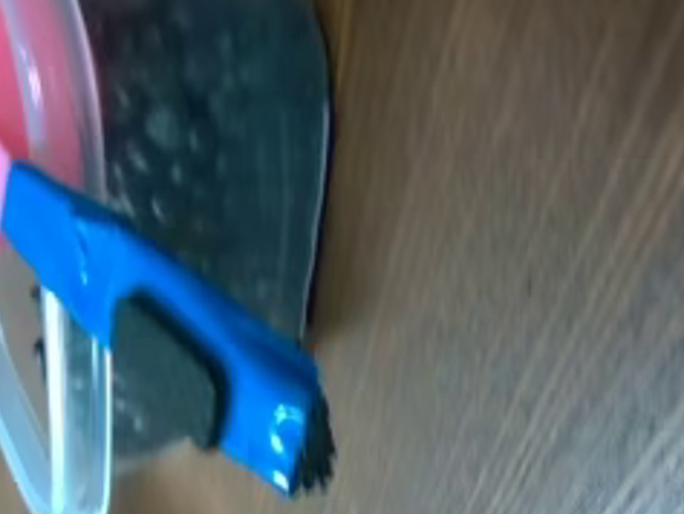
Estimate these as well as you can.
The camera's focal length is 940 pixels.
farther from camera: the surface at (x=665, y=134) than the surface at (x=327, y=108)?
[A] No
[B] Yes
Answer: [A] No
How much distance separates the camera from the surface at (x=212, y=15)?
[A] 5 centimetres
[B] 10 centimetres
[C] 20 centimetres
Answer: [C] 20 centimetres
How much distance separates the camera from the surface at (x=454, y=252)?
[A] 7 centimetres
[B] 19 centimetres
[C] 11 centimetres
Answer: [B] 19 centimetres
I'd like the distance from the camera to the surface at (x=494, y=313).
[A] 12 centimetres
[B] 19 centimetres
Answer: [B] 19 centimetres
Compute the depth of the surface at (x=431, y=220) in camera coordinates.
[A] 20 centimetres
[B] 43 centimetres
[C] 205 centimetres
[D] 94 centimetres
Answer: [A] 20 centimetres
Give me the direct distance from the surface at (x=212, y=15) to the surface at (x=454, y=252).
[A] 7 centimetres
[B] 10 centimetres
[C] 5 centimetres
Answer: [A] 7 centimetres
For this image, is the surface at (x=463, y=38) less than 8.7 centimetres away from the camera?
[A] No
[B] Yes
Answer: [A] No
